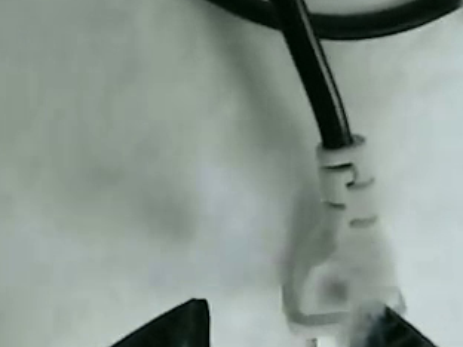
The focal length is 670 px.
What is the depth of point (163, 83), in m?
0.125
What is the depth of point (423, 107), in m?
0.131
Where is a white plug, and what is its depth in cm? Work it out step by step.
Pixel: (340, 279)
Edge pixels: (291, 264), (386, 242)
Span in pixels = sqrt((386 - 291)**2 + (264 - 242)**2) = 98 px
Actual span ~ 2.0 cm
Depth = focal length * actual span / span in pixels = 670 * 2.0 / 98 = 13.7 cm
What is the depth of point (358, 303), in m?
0.129
